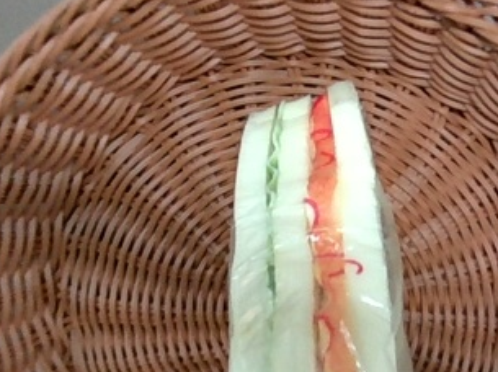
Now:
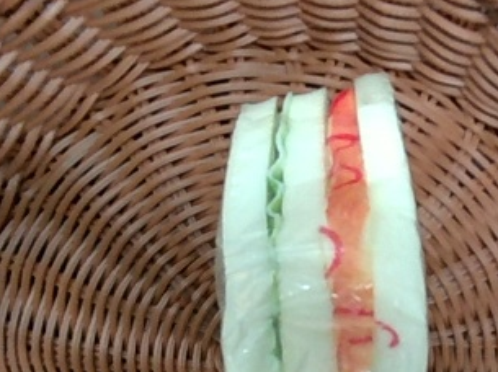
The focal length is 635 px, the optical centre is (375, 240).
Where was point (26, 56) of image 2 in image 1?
[88, 77]
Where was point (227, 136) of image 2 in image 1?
[242, 131]
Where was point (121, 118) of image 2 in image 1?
[160, 121]
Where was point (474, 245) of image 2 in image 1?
[446, 204]
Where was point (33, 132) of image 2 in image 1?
[92, 137]
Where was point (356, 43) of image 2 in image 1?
[342, 49]
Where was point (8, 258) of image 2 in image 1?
[77, 239]
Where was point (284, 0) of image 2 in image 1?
[283, 20]
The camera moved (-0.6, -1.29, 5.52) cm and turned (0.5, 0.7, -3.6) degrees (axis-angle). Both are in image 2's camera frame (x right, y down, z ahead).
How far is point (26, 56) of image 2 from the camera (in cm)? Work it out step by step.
In image 1: (88, 77)
Lens distortion: small
With the camera's turn undone = (88, 77) rotated by (-0.5, -0.7, 3.6) degrees = (90, 64)
Disparity in x = 90 - 26 = 64 px
Pixels from centre = 90 - 375 = -285 px
Depth = (focal length * move right - pixels from centre * move ahead) / disparity = (635 * (-0.6) - (-285) * 5.52) / 64 = (-381 - (-1573.2)) / 64 = 1192.2 / 64 = 18.6 cm
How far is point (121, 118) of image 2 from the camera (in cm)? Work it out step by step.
In image 1: (160, 121)
Lens distortion: small
With the camera's turn undone = (160, 121) rotated by (-0.5, -0.7, 3.6) degrees = (159, 113)
Disparity in x = 159 - 121 = 38 px
Pixels from centre = 159 - 375 = -216 px
Depth = (focal length * move right - pixels from centre * move ahead) / disparity = (635 * (-0.6) - (-216) * 5.52) / 38 = (-381 - (-1192.32)) / 38 = 811.32 / 38 = 21.4 cm
